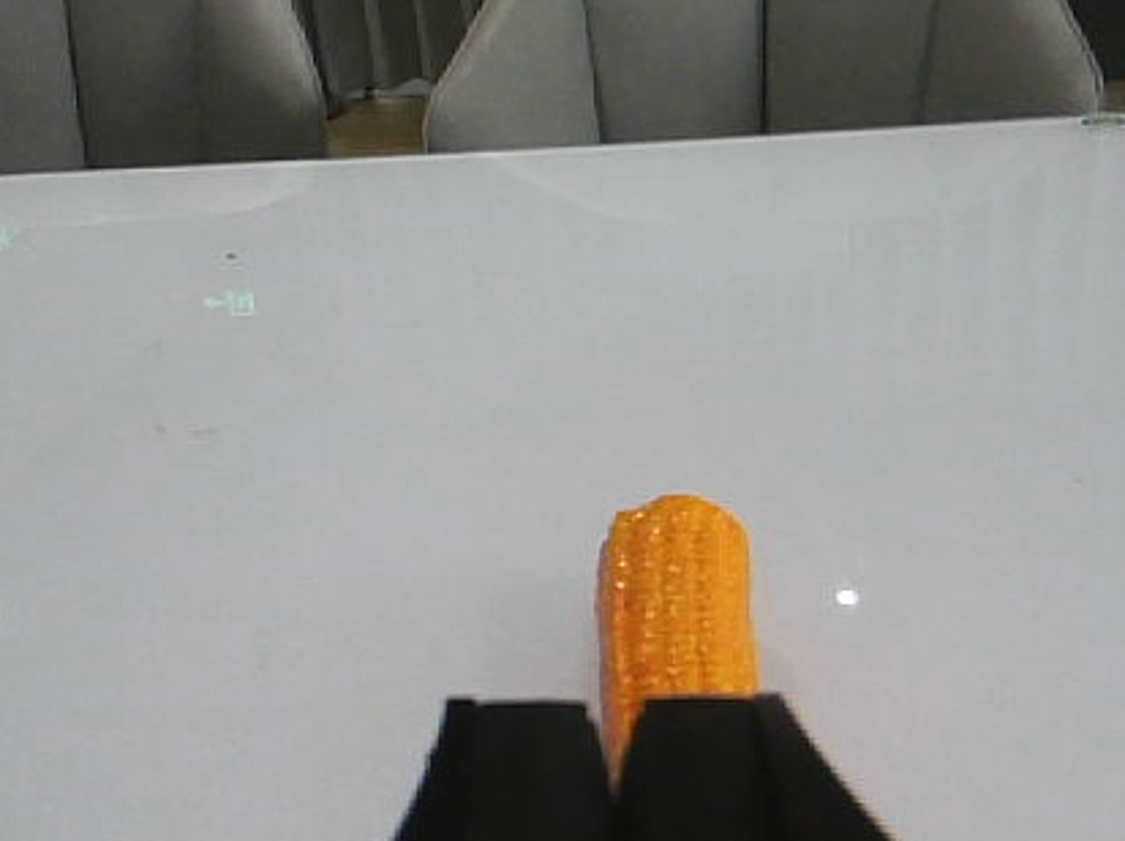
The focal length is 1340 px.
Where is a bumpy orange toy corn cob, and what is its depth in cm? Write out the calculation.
Pixel: (671, 583)
Edge pixels: (601, 638), (751, 631)
Size in pixels = sqrt((751 - 601)^2 + (638 - 631)^2) = 150 px
Actual size: about 4.1 cm
Distance from the camera = focal length * actual size / size in pixels = 1340 * 4.1 / 150 = 36.6 cm
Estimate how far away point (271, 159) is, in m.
1.099
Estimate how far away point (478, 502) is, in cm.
50.1
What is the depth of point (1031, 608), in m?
0.418
